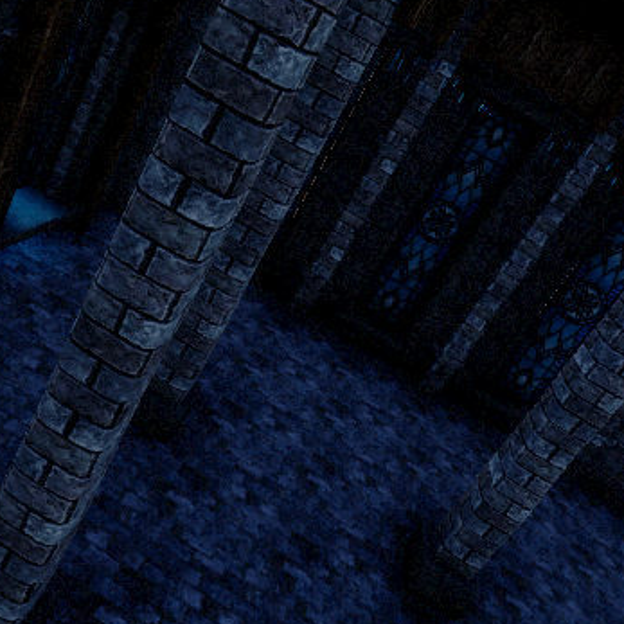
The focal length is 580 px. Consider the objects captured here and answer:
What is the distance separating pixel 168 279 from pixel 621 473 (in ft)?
37.6

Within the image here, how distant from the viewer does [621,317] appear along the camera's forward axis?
6.00m

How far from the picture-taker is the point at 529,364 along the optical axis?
38.7 feet

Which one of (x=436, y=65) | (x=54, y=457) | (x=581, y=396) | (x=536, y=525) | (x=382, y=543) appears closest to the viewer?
(x=54, y=457)

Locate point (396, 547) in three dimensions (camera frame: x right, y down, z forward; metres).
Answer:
(1.06, 2.92, 8.02)

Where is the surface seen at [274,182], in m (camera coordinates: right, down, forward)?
(-0.40, -1.37, 5.85)

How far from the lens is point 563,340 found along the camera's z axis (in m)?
11.5

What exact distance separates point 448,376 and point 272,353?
12.0 ft

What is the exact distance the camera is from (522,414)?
39.1 ft

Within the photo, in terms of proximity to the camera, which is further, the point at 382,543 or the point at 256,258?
the point at 382,543

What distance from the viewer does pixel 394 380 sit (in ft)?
38.3

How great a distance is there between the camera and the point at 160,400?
7089 millimetres

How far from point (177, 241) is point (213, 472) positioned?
4.98m

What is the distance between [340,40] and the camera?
17.1ft

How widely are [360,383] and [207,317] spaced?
492 centimetres

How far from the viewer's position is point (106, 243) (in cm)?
1030

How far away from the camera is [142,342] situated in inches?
128

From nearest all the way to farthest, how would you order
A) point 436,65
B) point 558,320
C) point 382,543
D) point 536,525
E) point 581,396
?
point 581,396, point 382,543, point 436,65, point 536,525, point 558,320

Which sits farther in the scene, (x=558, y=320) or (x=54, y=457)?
(x=558, y=320)

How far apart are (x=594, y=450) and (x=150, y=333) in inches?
425

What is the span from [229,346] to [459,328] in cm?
444

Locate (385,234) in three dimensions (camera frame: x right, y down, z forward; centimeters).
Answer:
(140, -154, 1102)

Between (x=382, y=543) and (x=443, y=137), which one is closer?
(x=382, y=543)
